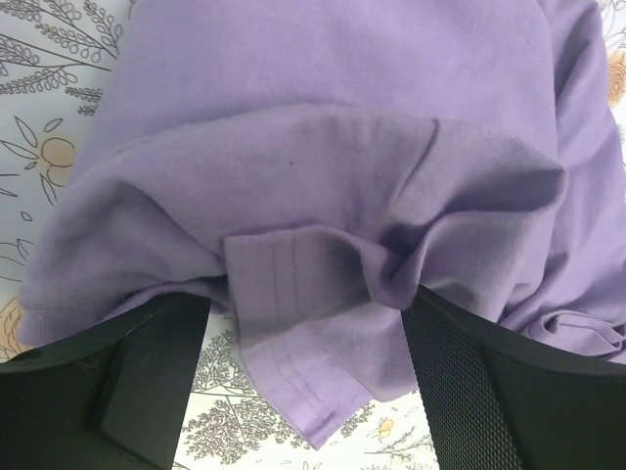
Question: Tell me the distance from the viewpoint to the surface at column 480, row 66. Use centimeters. A rough figure will do. Format: JSON
Answer: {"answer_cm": 15}

Question: Distance of the surface at column 306, row 341 from the lens? Use centimeters. A rough figure will do. Format: JSON
Answer: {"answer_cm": 16}

Question: What distance is the surface at column 93, row 283 from the camera at? Use centimeters. A rough figure will do. Format: JSON
Answer: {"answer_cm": 11}

Question: Relative to the camera, is the surface at column 471, row 81 nearer than the surface at column 298, row 15? Format: JSON
Answer: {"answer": false}

Question: the depth at the surface at column 578, row 178? Use centimeters. A rough figure will do. Format: JSON
Answer: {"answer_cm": 22}

Question: Please tell me the depth of the surface at column 496, row 274 as seen from the camera. Use centimeters. A rough figure will do. Format: JSON
Answer: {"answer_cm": 13}

